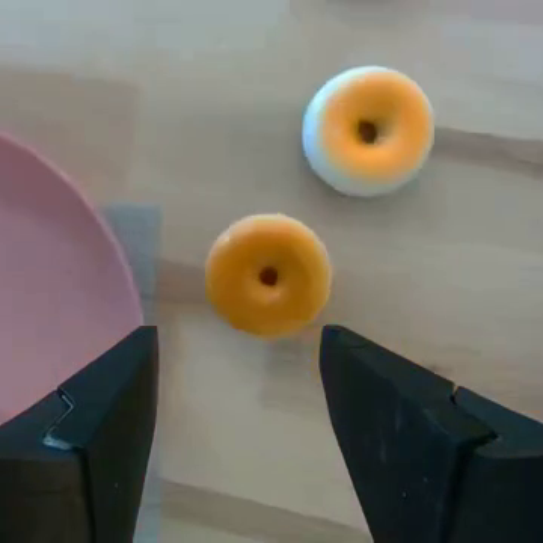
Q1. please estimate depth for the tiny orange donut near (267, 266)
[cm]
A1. Approx. 19.5 centimeters

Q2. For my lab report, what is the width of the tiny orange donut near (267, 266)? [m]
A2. Approx. 0.048 meters

